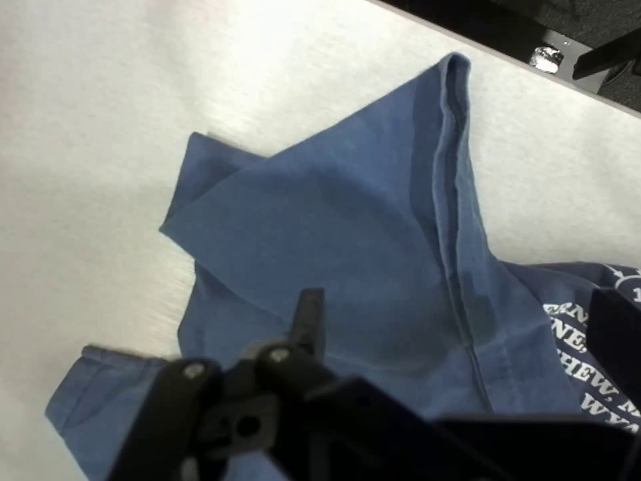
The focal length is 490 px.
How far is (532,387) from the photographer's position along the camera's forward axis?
0.24m

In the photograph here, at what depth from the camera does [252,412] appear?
11.5cm

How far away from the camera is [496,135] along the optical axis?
0.24m

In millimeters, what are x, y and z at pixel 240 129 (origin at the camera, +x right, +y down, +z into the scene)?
(-42, -58, 262)

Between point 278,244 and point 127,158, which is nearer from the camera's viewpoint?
point 278,244

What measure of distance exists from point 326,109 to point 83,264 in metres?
0.17

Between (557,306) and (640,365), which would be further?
(557,306)

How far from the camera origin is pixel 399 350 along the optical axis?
0.841ft

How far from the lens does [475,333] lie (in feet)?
0.77

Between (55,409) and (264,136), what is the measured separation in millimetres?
214

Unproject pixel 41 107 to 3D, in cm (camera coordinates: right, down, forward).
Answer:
(-15.1, -7.2, 27.9)

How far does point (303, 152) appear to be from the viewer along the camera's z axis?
0.25 m

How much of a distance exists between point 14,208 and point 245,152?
14.4 centimetres

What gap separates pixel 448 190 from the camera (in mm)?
225

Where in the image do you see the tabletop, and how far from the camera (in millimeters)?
(49, 188), 290 millimeters

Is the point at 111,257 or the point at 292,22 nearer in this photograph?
the point at 292,22

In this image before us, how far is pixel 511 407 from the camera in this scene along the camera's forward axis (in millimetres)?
245

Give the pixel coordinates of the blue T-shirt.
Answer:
[391, 288]

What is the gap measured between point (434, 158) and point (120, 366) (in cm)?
22.2
